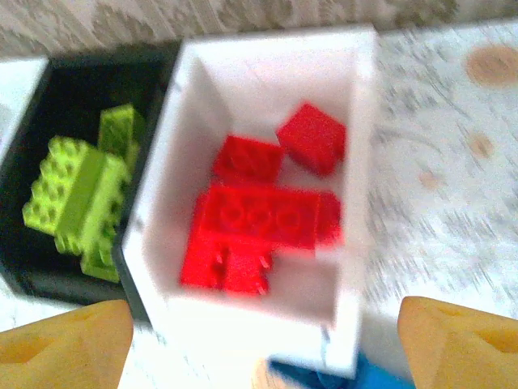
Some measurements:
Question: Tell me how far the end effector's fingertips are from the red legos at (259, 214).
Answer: 0.084 m.

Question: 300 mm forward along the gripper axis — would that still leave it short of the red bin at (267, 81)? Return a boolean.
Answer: False

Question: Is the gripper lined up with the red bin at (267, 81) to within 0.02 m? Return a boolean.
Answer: False

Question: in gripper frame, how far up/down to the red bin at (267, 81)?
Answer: 0.050 m up.

